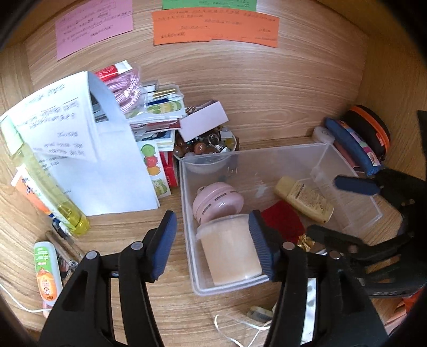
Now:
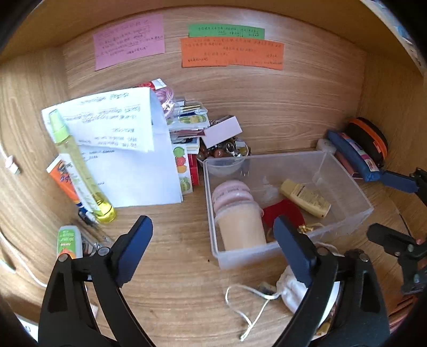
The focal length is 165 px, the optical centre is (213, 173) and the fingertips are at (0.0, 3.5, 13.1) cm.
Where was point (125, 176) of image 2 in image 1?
[90, 182]
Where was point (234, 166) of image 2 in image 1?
[218, 163]
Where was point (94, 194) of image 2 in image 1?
[60, 206]
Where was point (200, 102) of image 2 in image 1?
[176, 86]
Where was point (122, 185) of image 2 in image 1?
[89, 192]
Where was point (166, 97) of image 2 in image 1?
[130, 82]
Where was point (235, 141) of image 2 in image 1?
[220, 131]
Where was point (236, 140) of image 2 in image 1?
[221, 130]
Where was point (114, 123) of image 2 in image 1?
[57, 125]
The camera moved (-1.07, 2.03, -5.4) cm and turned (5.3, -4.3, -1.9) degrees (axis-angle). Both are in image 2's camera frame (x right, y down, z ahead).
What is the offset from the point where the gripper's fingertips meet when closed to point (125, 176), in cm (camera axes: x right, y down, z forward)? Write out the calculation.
In image 1: (90, 182)
Lens distortion: too large to triangulate
Depth ≈ 24.3 cm
Right of the camera ≈ -14.5 cm
Down from the camera ≈ 0.4 cm
Offset = (right, down, depth) - fingertips = (-14.5, 0.4, 24.3) - (0.0, 3.5, 13.1) = (-14.5, -3.1, 11.2) cm
Is that point where the fingertips would close? no
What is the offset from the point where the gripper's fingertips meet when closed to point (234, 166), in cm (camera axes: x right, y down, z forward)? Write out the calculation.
In image 1: (218, 163)
Lens distortion: small
Without the rotation = (218, 163) rotated by (-5.3, 4.3, 1.9) degrees = (231, 179)
Parallax in y = 179 - 166 = 13 px
Pixels from centre = 179 - 173 = 6 px
Depth = (focal length * move down - pixels from centre * move ahead) / parallax = (165 * 2.03 - 6 * (-5.4)) / 13 = (334.95 - (-32.4)) / 13 = 367.35 / 13 = 28.3 cm
Right of the camera = (x - centre x) * depth / focal length = (234 - 213) * 28.3 / 165 = 3.6 cm
Down from the camera = (y - centre y) * depth / focal length = (166 - 173) * 28.3 / 165 = -1.2 cm
Offset = (right, down, depth) - fingertips = (3.6, -1.2, 28.3) - (0.0, 3.5, 13.1) = (3.6, -4.7, 15.2) cm
Is that point where the fingertips would close? no
